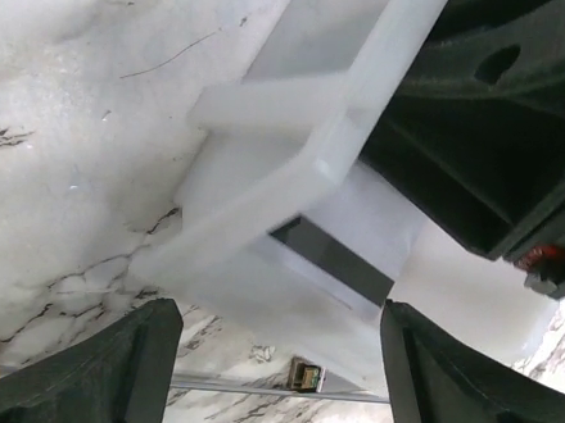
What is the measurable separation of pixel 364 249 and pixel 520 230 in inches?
2.84

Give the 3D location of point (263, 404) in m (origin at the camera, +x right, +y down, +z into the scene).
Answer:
(-0.008, 0.081, 0.206)

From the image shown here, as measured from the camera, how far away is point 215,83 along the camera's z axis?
0.174 meters

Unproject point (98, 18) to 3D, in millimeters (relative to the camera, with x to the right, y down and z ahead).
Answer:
(-53, -56, 151)

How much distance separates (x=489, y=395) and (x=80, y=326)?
0.129 metres

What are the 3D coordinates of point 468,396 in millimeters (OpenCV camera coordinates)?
(29, 29, 75)

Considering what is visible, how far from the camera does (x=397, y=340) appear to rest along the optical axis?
12.3 centimetres

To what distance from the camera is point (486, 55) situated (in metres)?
0.100

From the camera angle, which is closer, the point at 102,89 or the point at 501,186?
the point at 501,186

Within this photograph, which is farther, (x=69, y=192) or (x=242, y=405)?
(x=242, y=405)

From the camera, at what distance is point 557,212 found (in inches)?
4.23

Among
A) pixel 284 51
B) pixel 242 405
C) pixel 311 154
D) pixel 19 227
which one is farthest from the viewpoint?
pixel 242 405

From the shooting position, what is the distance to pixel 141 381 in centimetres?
11.1

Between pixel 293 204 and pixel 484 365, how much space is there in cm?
5.1

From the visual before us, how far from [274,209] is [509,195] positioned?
0.196 ft

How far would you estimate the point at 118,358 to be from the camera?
0.101m

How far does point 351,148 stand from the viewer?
0.353 feet

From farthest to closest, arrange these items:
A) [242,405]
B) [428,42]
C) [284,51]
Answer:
[242,405]
[284,51]
[428,42]

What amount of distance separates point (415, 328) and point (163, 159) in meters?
0.098

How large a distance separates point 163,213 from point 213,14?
0.221 ft

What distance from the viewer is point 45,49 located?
0.474ft

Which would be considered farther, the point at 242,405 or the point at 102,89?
the point at 242,405

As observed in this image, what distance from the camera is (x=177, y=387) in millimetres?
182
